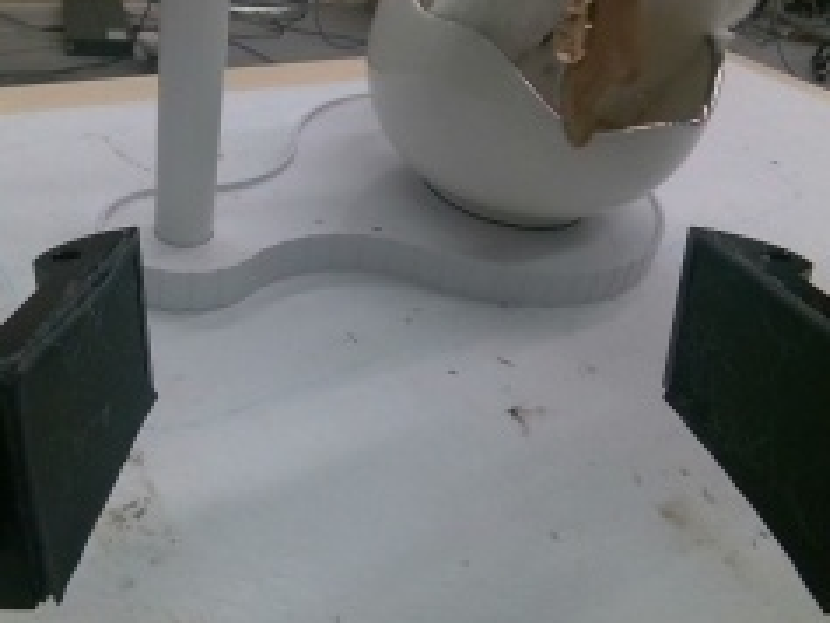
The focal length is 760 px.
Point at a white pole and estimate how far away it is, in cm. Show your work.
Location: (197, 120)
Opposite edges: (162, 45), (225, 50)
Apparent span = √((225 − 162)² + (50 − 45)²) = 63 px
True span ≈ 1.9 cm
Depth = focal length × true span ÷ apparent span = 760 × 1.9 ÷ 63 = 22.9 cm
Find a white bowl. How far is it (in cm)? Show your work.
Location: (471, 120)
Opposite edges: (380, 1), (668, 175)
Apparent span = √((668 − 380)² + (175 − 1)²) = 336 px
True span ≈ 12.4 cm
Depth = focal length × true span ÷ apparent span = 760 × 12.4 ÷ 336 = 28.0 cm
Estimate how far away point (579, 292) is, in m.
0.292
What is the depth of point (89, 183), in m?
0.311
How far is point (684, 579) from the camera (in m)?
0.197
